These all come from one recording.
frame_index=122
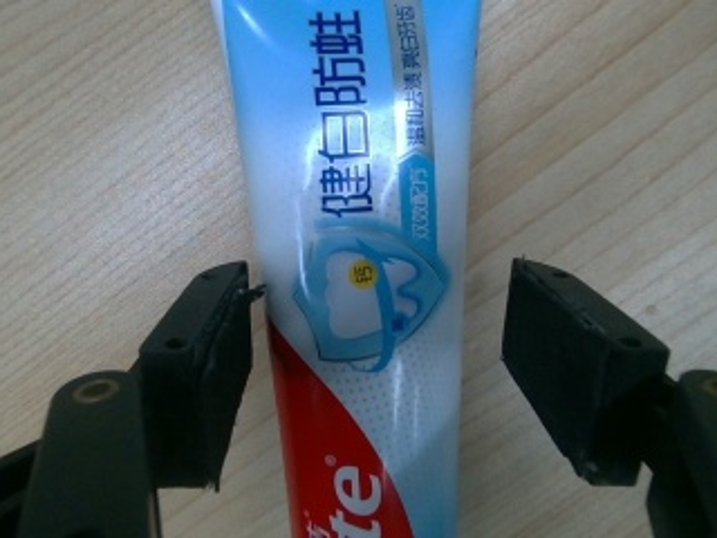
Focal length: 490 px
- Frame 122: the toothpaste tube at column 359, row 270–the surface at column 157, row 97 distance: 6 cm
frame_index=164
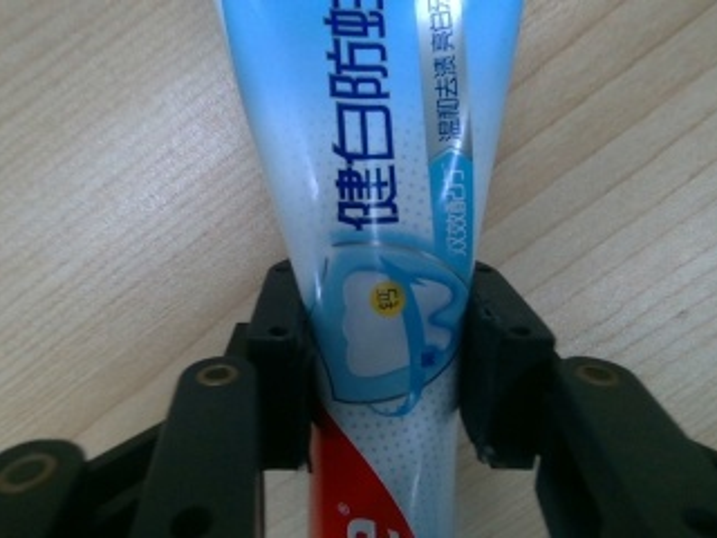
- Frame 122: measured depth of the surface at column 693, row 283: 12 cm
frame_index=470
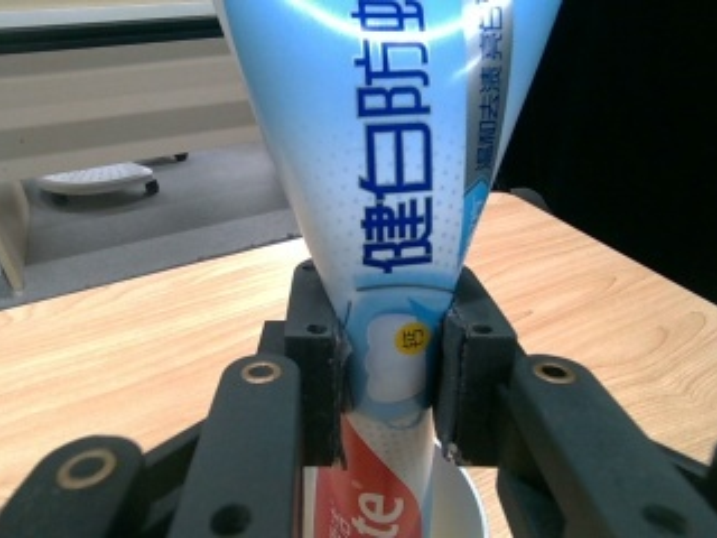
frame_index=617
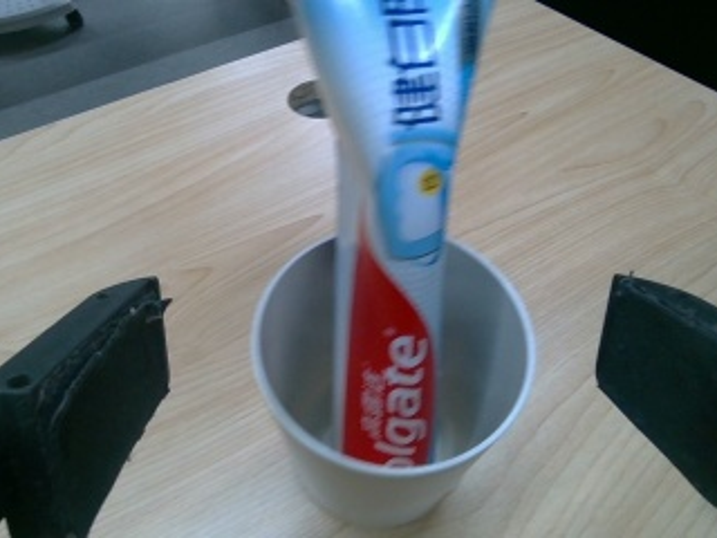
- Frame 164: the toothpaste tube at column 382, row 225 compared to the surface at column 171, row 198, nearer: The toothpaste tube at column 382, row 225
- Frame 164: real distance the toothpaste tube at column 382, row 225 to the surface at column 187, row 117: 6 cm
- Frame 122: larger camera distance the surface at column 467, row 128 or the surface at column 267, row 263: The surface at column 467, row 128
